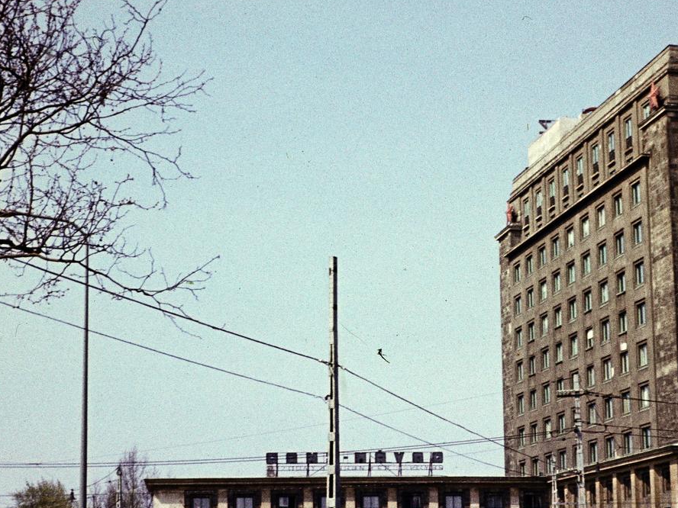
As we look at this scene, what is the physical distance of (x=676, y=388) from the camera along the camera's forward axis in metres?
77.9

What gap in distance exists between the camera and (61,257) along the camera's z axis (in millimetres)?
13796

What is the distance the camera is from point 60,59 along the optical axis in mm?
13330

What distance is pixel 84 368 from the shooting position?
3213 cm
